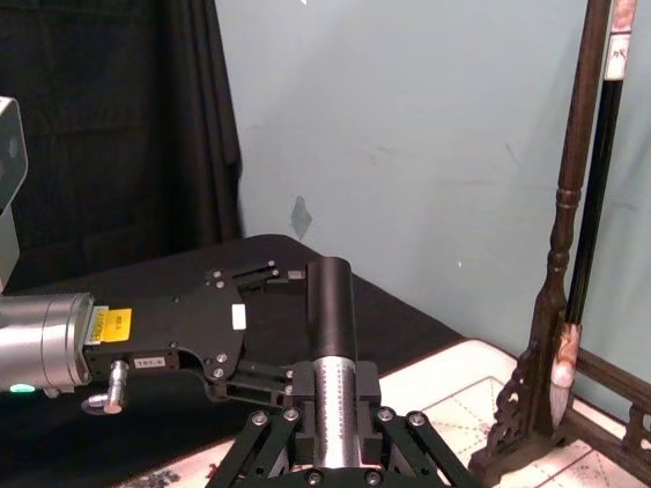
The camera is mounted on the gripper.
Pixel (466,112) sits deeper in the scene than pixel (620,241), by 9 cm.
Out of pixel (269,272) and pixel (483,227), closest to the camera is pixel (269,272).
Pixel (352,191) appears at a camera distance of 59 cm.
